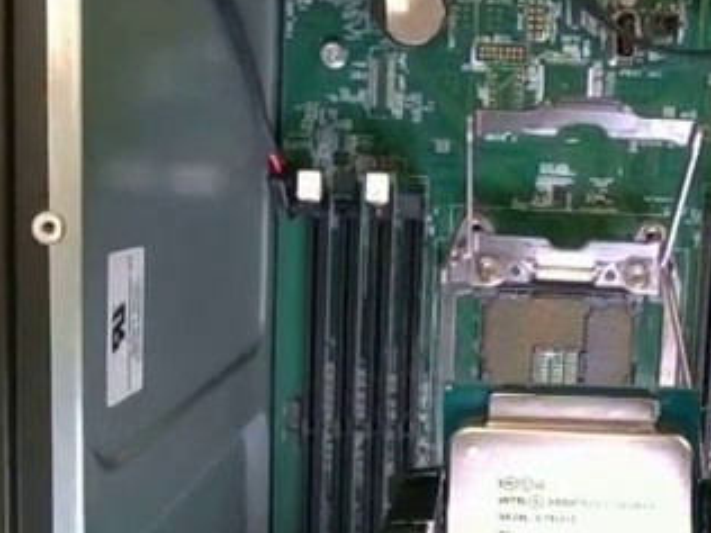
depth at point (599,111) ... 0.218 m
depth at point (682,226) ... 0.271 m
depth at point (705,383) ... 0.274 m
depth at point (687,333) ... 0.273 m
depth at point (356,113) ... 0.283 m
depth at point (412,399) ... 0.288 m
